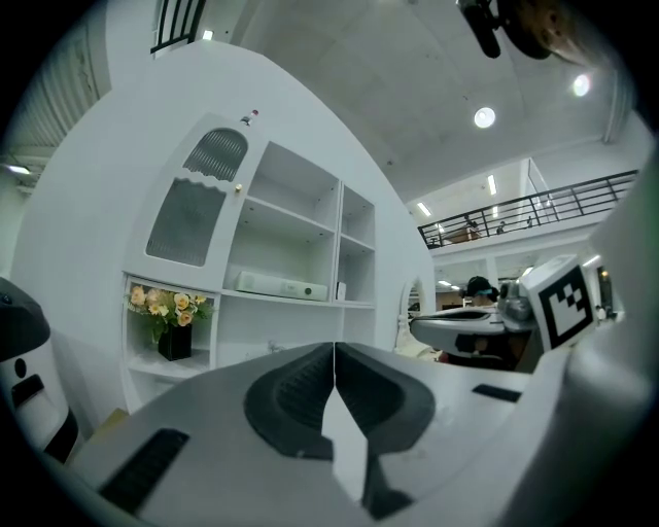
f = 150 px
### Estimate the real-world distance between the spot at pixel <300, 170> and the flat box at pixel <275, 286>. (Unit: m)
Roughly 0.581 m in a straight line.

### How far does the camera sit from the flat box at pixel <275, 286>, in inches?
Somewhere near 18.8 in.

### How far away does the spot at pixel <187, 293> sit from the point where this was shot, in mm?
Its depth is about 320 mm.

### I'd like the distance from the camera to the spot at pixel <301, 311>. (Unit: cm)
That's 77.9 cm.

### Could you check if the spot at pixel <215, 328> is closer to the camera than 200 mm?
No

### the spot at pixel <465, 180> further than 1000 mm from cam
Yes

